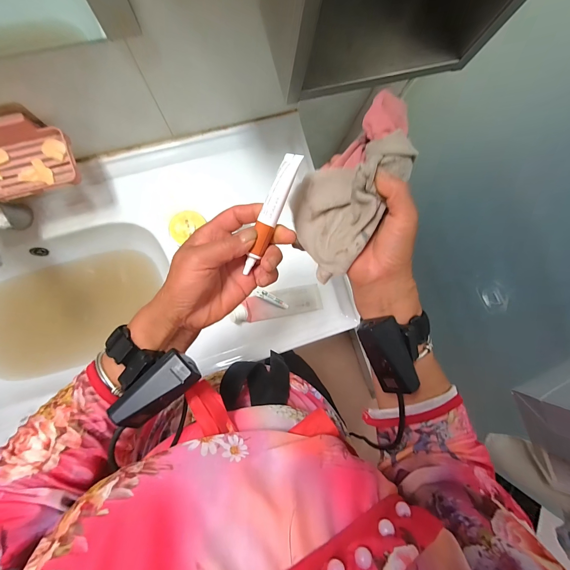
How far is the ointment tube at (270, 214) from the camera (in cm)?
25.6
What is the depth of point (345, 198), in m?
0.237
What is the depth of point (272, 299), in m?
0.554
